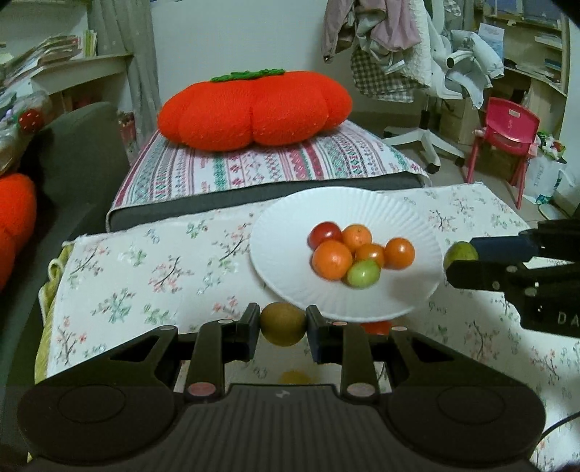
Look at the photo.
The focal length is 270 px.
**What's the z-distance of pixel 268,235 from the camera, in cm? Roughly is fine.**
about 30cm

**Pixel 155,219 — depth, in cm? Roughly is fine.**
about 37cm

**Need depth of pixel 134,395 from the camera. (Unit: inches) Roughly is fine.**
about 2in

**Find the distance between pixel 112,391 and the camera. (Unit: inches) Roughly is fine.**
about 2in

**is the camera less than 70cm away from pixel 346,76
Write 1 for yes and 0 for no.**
0

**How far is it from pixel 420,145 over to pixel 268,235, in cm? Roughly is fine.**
about 162cm

